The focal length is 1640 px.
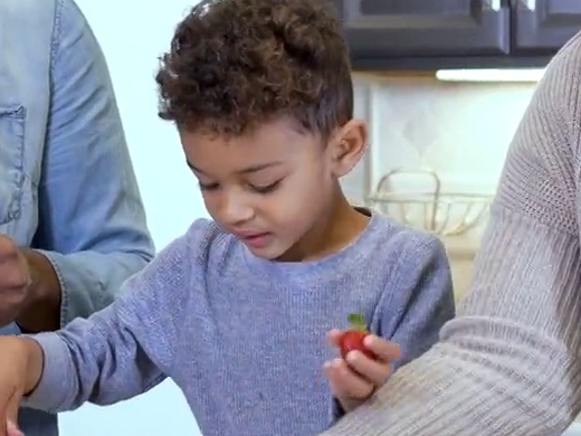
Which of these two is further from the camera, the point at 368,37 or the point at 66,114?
the point at 368,37

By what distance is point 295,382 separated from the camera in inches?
66.3

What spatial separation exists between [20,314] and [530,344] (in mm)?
601

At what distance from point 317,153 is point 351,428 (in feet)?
1.63

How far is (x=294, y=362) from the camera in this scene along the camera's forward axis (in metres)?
1.69

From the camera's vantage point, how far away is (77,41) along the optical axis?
6.02 feet

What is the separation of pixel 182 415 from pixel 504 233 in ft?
6.19

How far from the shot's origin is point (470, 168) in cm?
341

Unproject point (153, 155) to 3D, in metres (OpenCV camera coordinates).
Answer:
(-0.27, -0.12, 3.26)

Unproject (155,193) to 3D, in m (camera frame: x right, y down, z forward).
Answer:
(-0.27, -0.05, 3.24)

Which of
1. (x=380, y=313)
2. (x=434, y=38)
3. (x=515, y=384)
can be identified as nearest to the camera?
(x=515, y=384)

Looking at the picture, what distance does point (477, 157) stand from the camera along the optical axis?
3406 mm

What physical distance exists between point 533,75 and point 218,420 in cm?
174

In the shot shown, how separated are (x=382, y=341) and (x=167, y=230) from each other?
1.92 m

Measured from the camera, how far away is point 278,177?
1.69 m

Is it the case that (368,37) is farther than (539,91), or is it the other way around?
(368,37)

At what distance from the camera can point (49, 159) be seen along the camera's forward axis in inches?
71.3

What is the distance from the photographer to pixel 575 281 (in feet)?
4.60

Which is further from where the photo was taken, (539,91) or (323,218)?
(323,218)

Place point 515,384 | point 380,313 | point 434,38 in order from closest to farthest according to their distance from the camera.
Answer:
point 515,384, point 380,313, point 434,38

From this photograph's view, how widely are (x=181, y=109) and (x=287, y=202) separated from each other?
16 centimetres

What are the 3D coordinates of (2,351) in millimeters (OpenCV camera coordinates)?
(-283, 131, 1622)

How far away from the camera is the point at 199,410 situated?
1754 mm
